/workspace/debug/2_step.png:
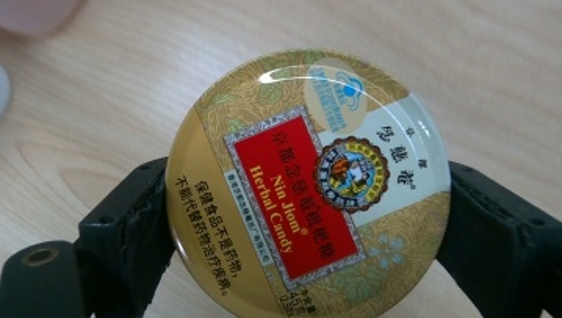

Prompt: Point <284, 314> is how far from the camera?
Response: 77 mm

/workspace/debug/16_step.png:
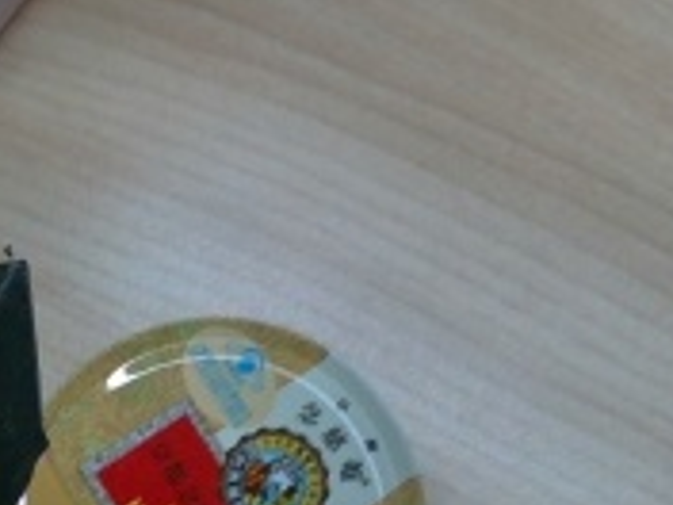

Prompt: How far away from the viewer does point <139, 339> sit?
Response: 144 mm

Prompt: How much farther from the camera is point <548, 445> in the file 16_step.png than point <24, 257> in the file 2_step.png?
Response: 111 mm

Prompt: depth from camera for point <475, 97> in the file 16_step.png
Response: 194 mm

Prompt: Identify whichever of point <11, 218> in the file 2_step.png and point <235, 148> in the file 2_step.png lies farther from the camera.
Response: point <11, 218> in the file 2_step.png

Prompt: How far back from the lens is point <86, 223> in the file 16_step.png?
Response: 172 mm

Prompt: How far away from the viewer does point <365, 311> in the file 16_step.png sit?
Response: 174 mm

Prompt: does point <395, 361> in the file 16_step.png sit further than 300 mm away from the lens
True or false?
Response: false

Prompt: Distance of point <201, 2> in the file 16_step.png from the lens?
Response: 192 mm

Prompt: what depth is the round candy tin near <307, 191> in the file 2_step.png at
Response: 76 mm

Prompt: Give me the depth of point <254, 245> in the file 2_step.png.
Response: 76 mm

